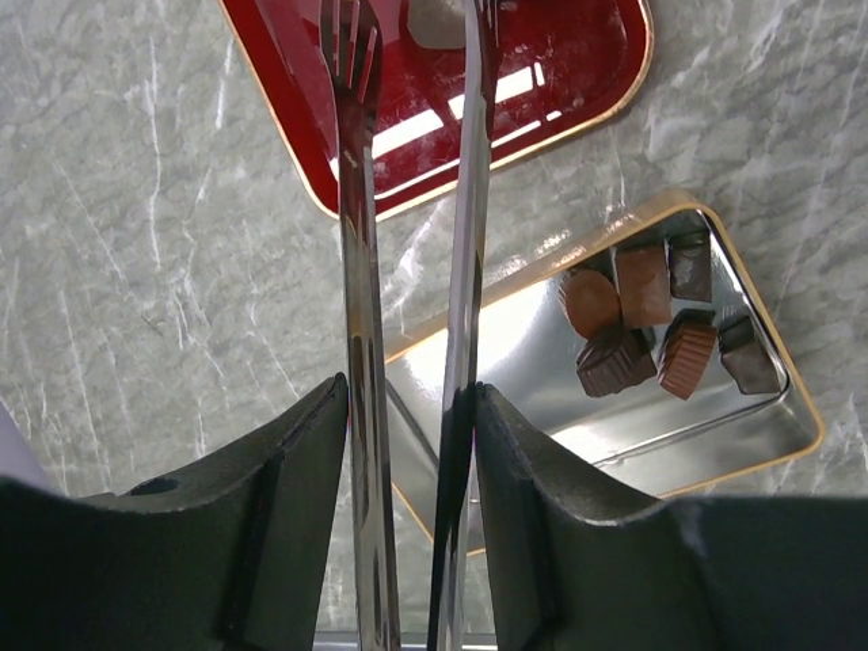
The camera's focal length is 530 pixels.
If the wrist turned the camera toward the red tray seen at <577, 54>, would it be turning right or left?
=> Right
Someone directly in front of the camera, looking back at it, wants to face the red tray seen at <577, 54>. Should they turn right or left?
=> Left
